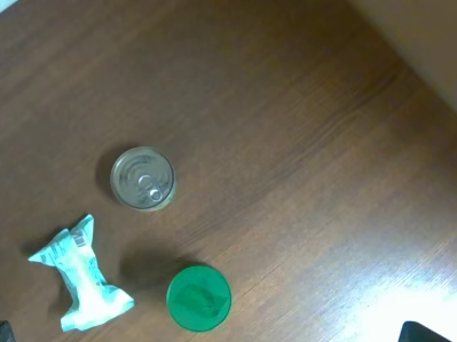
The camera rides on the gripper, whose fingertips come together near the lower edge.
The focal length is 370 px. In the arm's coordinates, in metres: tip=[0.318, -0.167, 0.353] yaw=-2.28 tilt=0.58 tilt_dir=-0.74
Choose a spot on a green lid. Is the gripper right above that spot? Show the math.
Green lid: pixel (201, 295)
Spot straight below the gripper: (205, 283)
Error right in the image ≈ -0.005 m
Error up in the image ≈ -0.012 m
Image right, in the arm's axes = (cos(yaw), sin(yaw)) = (cos(-2.28), sin(-2.28)) = (-0.651, -0.759)
Image up, in the arm's axes = (-sin(yaw), cos(yaw)) = (0.759, -0.651)
Move = error right * image right + error up * image up = -0.005 * (-0.651, -0.759) + (-0.012) * (0.759, -0.651) = (-0.006, 0.012) m
Goal = tip + move = (0.318, -0.167) + (-0.006, 0.012) = (0.312, -0.155) m
Length of the move = sqrt((-0.006)^2 + 0.012^2) = 0.013 m
Lined up (within 0.02 m)? 0.013 < 0.02, so yes
